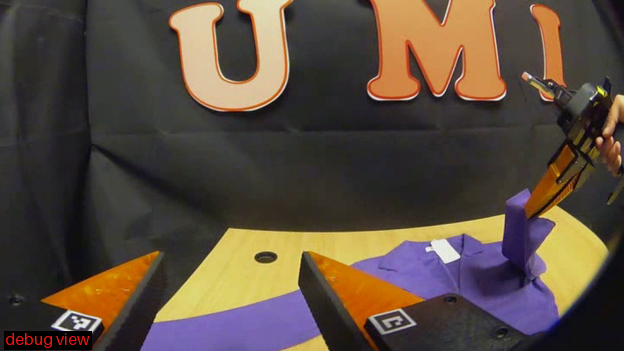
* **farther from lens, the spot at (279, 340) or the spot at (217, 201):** The spot at (217, 201).
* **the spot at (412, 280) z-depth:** 557 mm.
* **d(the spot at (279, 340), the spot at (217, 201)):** 514 mm.
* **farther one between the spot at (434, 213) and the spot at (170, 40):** The spot at (434, 213).
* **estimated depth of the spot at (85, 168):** 630 mm.
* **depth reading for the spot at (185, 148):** 705 mm.
